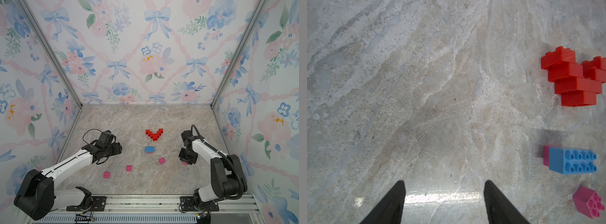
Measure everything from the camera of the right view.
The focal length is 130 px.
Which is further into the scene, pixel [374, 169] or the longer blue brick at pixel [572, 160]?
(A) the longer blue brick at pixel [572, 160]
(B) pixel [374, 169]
(A)
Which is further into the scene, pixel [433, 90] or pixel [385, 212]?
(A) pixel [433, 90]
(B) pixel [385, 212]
(A)
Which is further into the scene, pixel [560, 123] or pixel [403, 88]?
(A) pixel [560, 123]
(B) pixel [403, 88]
(A)
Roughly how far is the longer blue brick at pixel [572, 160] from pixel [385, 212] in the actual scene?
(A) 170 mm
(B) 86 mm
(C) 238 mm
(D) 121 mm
(C)
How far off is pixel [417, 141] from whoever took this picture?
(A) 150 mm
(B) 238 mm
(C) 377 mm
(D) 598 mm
(A)
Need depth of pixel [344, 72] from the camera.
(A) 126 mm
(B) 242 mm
(A)
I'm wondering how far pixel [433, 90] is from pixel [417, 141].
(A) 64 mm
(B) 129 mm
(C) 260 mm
(A)
